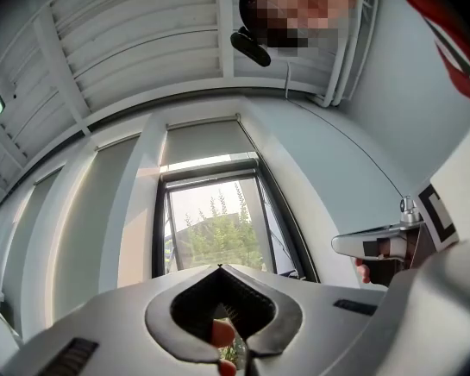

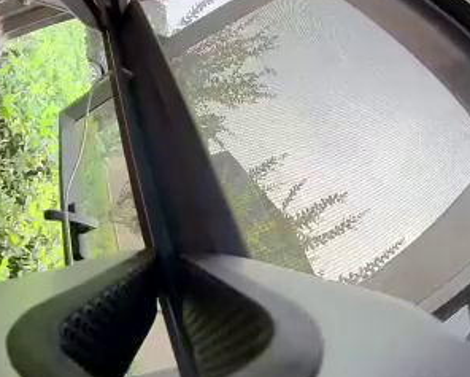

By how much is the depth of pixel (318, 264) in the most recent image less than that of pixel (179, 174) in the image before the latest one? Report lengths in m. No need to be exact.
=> 0.49 metres
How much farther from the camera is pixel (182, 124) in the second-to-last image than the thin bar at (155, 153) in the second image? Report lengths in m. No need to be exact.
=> 1.07 metres
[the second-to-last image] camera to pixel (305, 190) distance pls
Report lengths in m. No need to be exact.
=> Approximately 0.56 metres
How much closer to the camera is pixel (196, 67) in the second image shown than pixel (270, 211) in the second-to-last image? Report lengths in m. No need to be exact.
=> 0.42 metres
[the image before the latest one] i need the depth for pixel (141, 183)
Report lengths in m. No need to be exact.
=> Approximately 0.54 metres
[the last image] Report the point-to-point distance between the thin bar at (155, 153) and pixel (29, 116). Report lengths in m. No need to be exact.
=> Approximately 0.69 metres
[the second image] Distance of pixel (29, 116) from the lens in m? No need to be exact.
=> Approximately 0.51 metres
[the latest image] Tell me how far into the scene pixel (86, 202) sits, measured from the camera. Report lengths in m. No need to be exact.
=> Approximately 0.46 metres
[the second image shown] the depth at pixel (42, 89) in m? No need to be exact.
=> Approximately 0.58 metres
